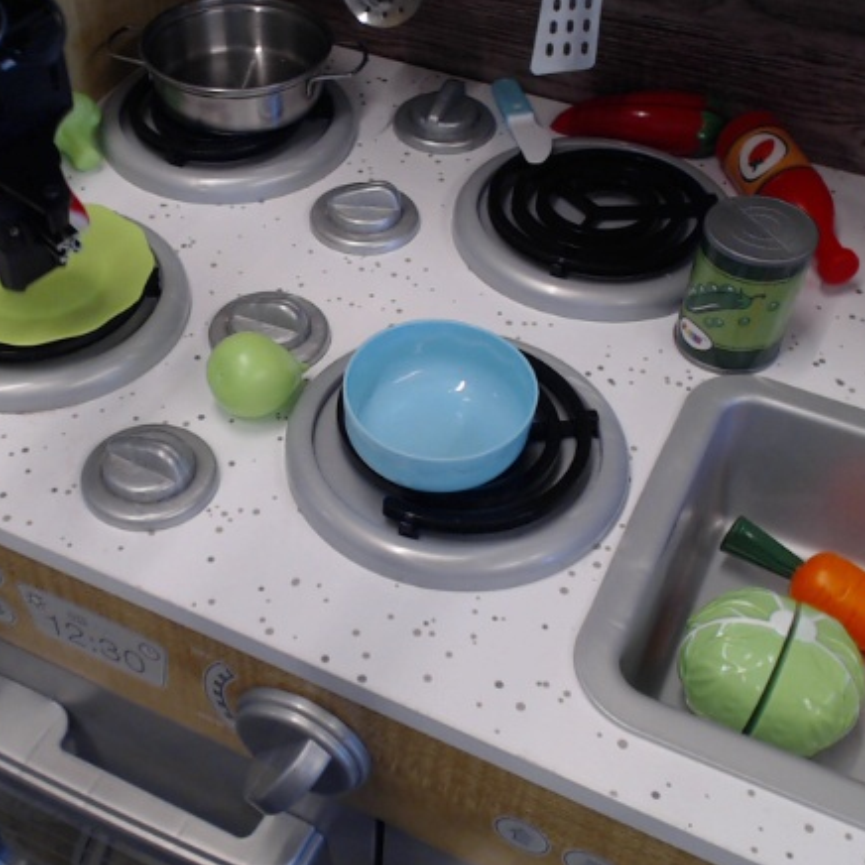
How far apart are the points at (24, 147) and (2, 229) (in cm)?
3.0
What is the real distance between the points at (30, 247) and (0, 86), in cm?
6.1
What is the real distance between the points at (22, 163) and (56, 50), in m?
0.04
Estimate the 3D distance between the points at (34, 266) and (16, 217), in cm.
4.2
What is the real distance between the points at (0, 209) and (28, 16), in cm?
6.9
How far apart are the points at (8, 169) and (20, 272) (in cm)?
4.6
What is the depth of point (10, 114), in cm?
42.2
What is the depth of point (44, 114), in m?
0.43
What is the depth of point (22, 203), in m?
0.43
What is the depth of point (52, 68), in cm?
42.3
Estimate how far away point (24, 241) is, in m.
0.44
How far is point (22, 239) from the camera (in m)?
0.44
